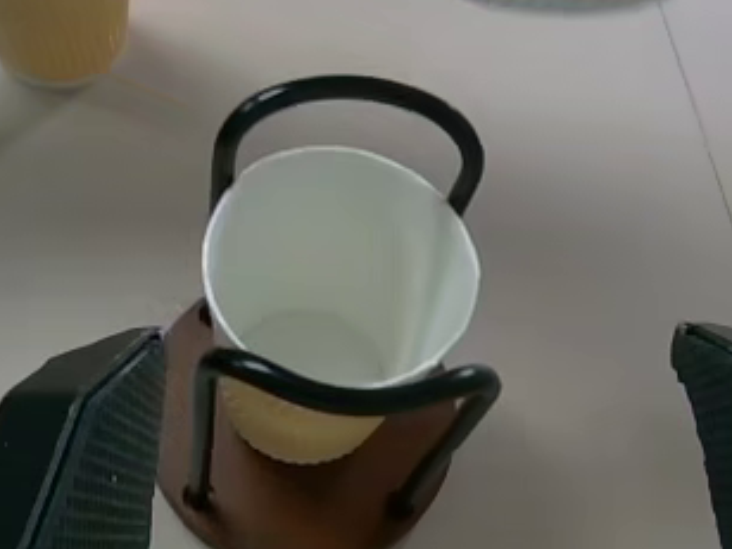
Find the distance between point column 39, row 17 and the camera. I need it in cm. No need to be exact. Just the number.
33
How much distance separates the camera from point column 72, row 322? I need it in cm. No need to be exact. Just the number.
33
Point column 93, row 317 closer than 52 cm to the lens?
yes
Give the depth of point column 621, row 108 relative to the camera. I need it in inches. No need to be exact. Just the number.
17
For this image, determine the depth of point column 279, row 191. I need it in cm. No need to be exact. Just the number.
26
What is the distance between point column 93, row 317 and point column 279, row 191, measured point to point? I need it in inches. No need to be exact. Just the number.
4
